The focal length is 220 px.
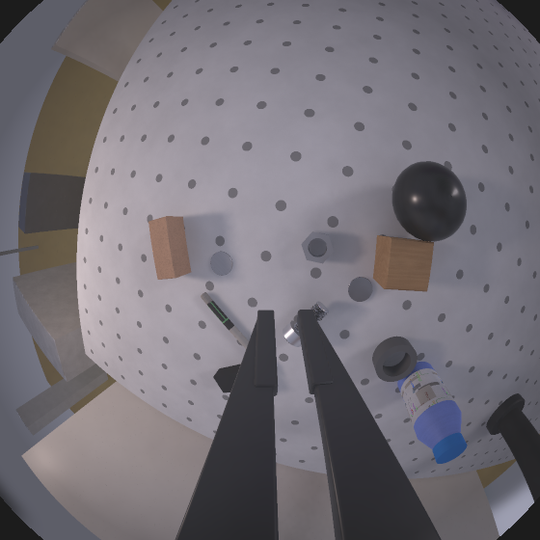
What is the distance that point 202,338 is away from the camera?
9.85 inches

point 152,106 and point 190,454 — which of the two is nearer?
point 152,106

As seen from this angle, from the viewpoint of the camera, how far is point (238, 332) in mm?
230

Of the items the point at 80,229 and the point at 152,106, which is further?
the point at 80,229

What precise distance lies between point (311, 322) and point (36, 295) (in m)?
1.553

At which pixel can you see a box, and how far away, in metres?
(169, 247), 0.201 metres

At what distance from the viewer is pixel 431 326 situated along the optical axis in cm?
18.8

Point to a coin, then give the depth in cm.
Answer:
(360, 289), 19.8 cm

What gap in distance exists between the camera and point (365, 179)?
179 millimetres

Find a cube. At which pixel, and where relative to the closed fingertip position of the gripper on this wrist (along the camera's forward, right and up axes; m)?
(403,263), offset (0.042, 0.096, 0.027)

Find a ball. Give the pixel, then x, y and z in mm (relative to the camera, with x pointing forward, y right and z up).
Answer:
(429,201), at (117, 109, 47)

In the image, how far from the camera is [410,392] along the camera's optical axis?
0.170 m

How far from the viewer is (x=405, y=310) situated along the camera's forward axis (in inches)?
7.57

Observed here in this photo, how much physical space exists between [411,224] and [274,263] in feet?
0.424

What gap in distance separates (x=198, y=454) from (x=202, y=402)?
0.273 meters

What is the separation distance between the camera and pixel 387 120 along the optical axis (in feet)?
0.526

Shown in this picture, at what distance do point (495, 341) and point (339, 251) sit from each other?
0.259m

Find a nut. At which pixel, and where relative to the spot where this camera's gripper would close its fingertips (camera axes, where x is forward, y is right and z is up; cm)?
[317,257], offset (8.3, 3.4, 3.3)

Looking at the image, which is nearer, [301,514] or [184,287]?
[184,287]

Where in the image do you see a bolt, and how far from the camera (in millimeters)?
(292, 327), 202 millimeters

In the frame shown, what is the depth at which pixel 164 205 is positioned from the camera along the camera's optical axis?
228 millimetres

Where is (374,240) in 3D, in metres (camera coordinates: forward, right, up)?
(0.188, 0.098, 0.028)

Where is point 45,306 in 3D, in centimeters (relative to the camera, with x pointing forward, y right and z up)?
(74.1, -123.4, -19.9)
